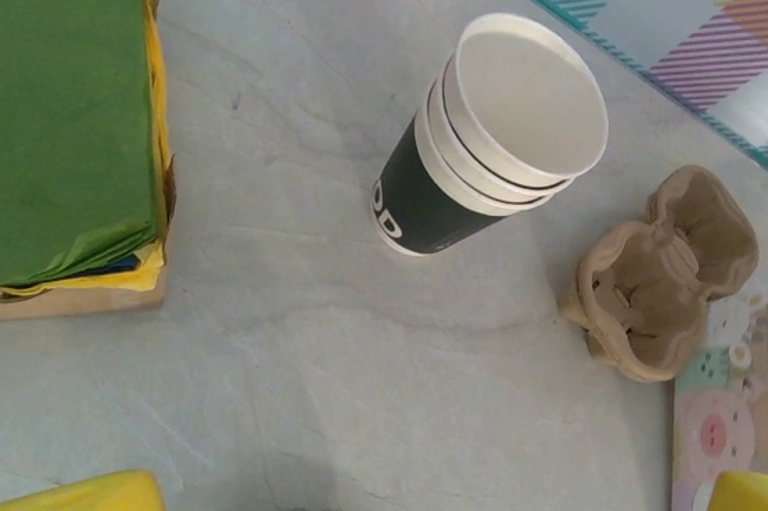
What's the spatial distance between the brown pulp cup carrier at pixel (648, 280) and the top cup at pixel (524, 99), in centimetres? 21.2
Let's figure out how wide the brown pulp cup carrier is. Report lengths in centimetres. 10.0
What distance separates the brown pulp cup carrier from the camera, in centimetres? 42.4
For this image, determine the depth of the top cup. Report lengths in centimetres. 27.5
